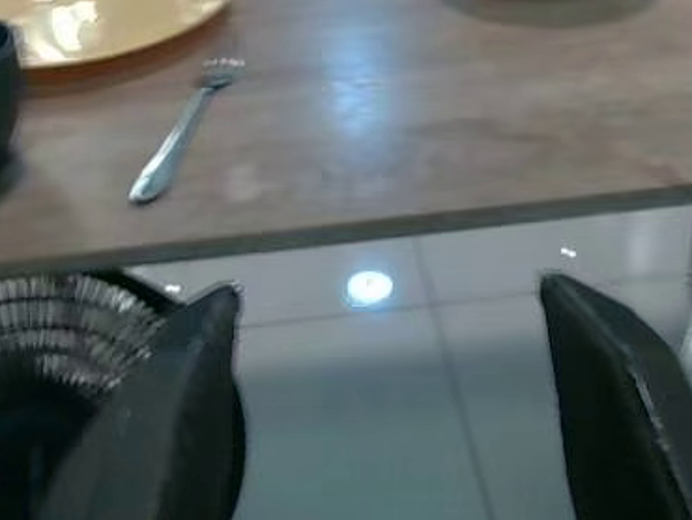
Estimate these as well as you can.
depth check: the surface at <302, 98> beyond the surface at <19, 204>? (Y/N)
Y

Where along the depth axis is the surface at <580, 500>, counting from the camera? No need to be exact.
3 inches

Compared with the surface at <618, 343>, is the surface at <661, 85> closer to the camera? (Y/N)
N

Estimate depth: the surface at <648, 118>. No need to be exact.
16 inches

How far from the camera would you say the surface at <122, 251> is? No need to be exact.
14 inches

What's the 3D distance the surface at <19, 204> to the surface at <302, 98>? No need to be exact.
7 inches

Measure the surface at <661, 85> to the surface at <580, 500>, straight line. No need to be exact.
15 inches

How far is the surface at <618, 343> to the surface at <122, 251>? No need to be exact.
11 inches

